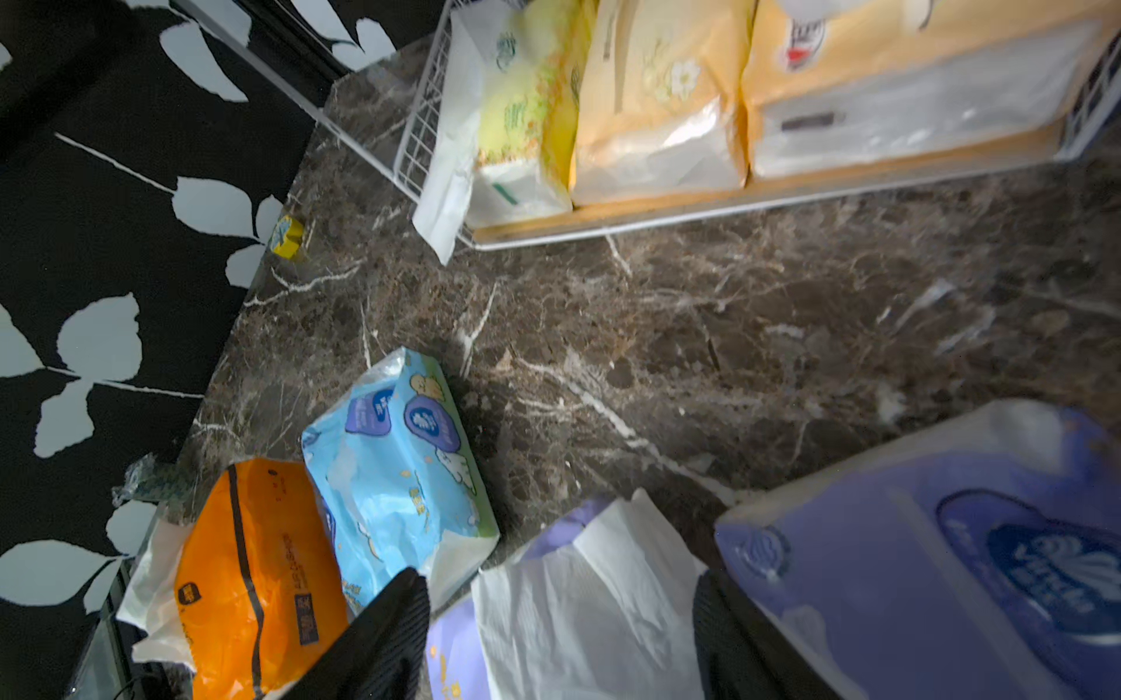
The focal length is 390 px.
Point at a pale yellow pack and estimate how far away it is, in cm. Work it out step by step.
Position in the image: (660, 135)
Opposite edges: (580, 97), (740, 106)
Size in pixels = √((740 - 580)² + (106 - 97)²) = 160 px
Actual size ≈ 7.0 cm
Distance = focal length × actual size / size in pixels = 390 × 7.0 / 160 = 17.1 cm
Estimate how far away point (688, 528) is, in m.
0.18
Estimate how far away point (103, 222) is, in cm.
47.1
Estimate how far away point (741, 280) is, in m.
0.19
